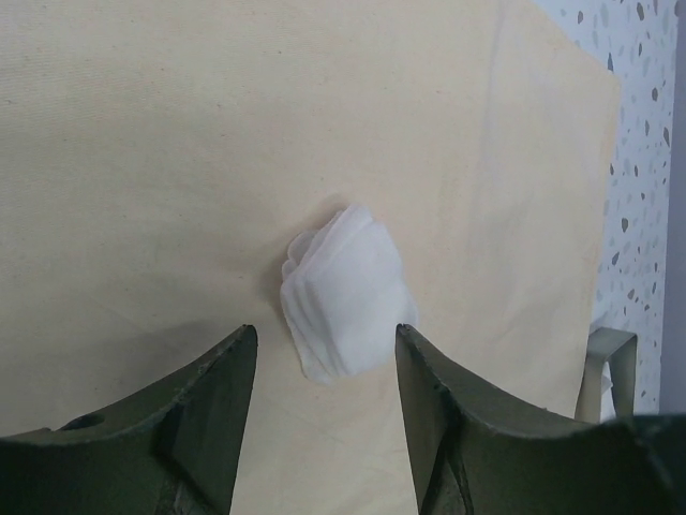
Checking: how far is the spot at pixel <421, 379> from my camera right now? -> approximately 10.3 centimetres
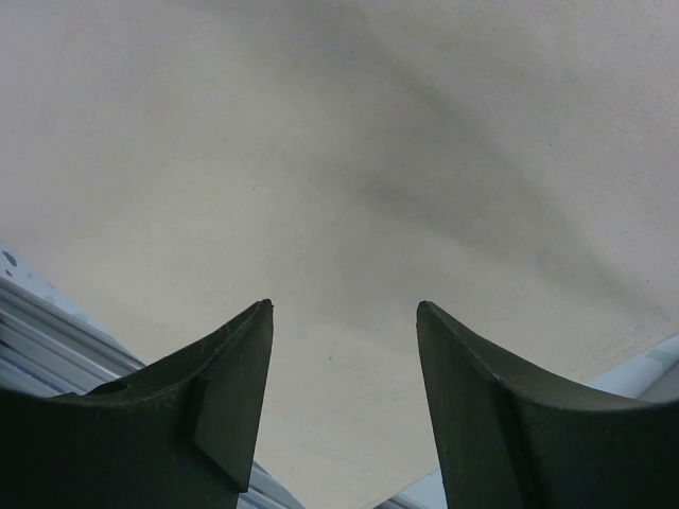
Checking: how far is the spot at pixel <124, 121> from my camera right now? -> approximately 25.3 centimetres
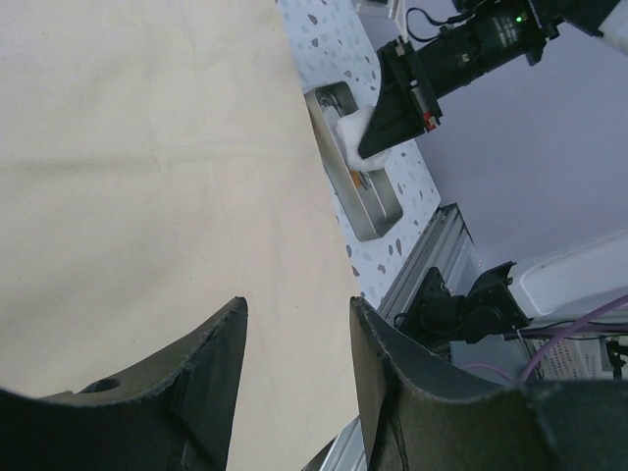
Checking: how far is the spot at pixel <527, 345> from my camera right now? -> approximately 87.9 centimetres
